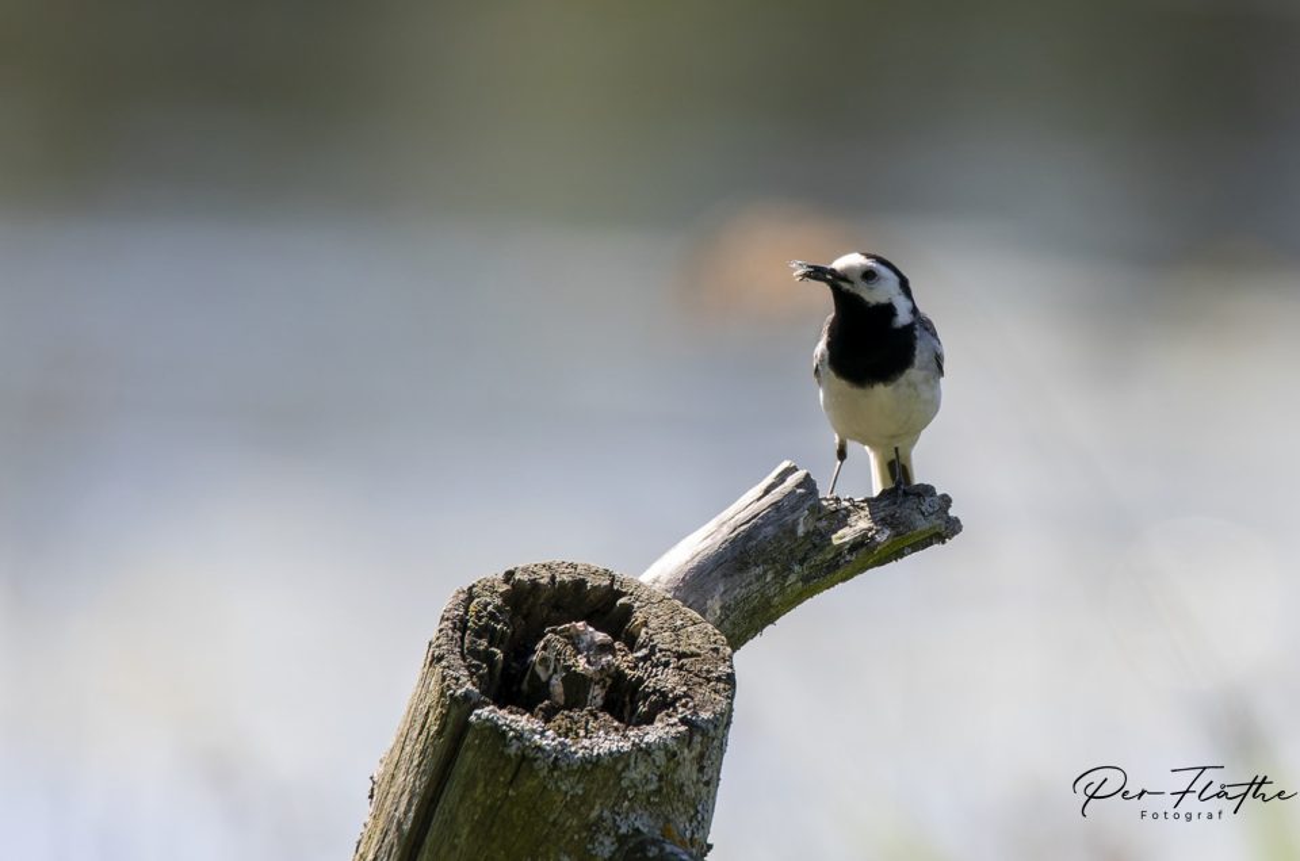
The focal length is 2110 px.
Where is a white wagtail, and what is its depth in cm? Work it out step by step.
Position in the image: (874, 363)
Opposite edges: (857, 252), (893, 488)
Size in pixels = sqrt((893 - 857)^2 + (488 - 252)^2) = 239 px
Actual size: about 9.2 cm
Depth = focal length * actual size / size in pixels = 2110 * 9.2 / 239 = 81.2 cm
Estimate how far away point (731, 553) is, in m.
0.59
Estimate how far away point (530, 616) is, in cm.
52.8
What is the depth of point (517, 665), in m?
0.52
